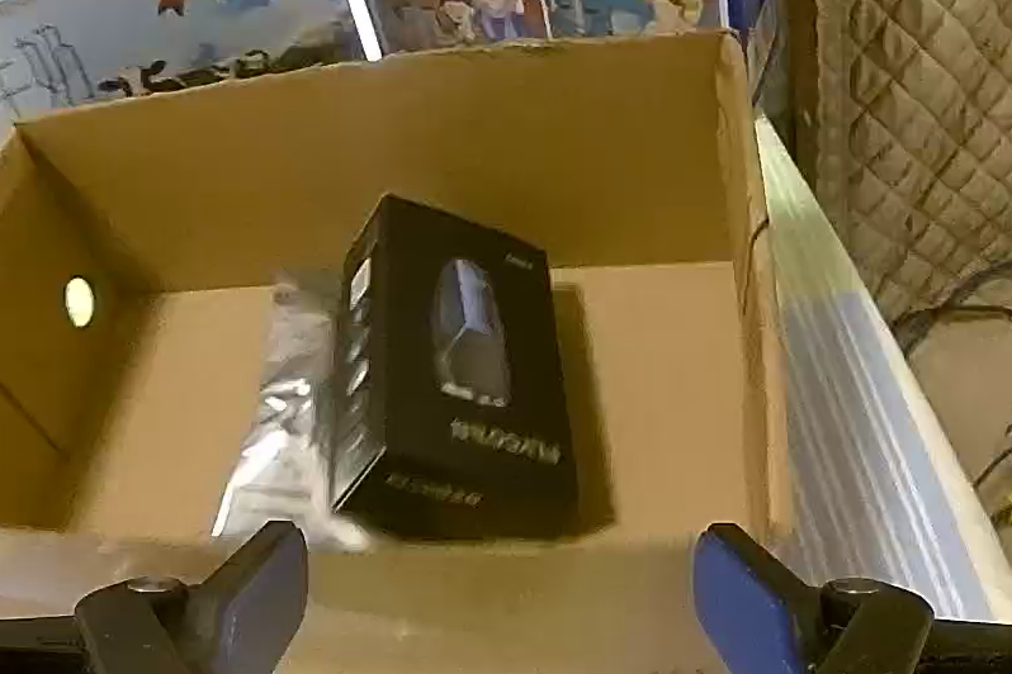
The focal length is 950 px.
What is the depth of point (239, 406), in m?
0.439
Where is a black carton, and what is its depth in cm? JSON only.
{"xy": [450, 436], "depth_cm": 32.5}
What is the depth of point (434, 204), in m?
0.428
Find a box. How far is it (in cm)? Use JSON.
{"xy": [62, 459], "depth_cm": 43.4}
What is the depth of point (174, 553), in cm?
24.4
